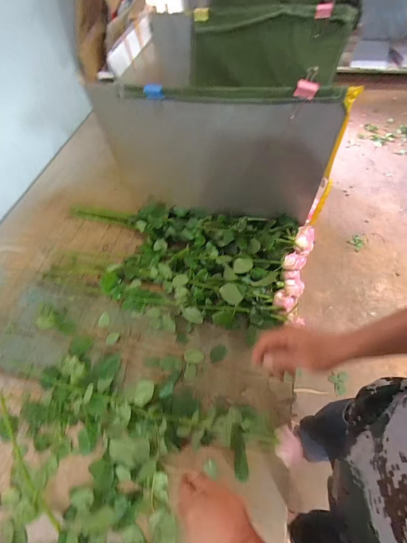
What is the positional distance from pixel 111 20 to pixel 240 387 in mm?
1560

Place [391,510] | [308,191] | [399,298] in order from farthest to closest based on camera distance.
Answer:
[399,298] > [308,191] > [391,510]

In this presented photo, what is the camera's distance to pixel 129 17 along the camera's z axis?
137.1cm

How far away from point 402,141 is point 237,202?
6.487 ft

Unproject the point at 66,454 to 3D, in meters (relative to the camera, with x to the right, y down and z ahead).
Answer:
(-0.275, 0.367, 0.524)

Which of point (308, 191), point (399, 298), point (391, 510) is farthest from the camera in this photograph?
point (399, 298)

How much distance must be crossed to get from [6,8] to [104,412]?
5.000 ft

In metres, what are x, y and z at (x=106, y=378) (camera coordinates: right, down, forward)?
(-0.218, 0.241, 0.589)

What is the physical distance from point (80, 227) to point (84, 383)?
50.2 cm

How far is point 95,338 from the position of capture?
650mm

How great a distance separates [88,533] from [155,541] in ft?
0.382

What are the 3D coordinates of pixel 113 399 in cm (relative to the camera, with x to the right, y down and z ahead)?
(-19.2, 27.0, 55.5)

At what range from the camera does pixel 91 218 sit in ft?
2.827

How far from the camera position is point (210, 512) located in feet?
1.203

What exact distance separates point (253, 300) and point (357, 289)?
3.539ft

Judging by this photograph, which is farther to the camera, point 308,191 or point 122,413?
point 308,191

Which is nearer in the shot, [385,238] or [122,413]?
[122,413]

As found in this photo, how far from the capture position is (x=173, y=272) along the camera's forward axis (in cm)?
69.1

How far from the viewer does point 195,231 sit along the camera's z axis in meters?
0.725

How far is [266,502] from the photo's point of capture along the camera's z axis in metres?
0.720

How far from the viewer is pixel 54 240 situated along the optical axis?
2.820ft

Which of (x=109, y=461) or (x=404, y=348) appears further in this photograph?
(x=109, y=461)

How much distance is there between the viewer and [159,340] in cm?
64.1
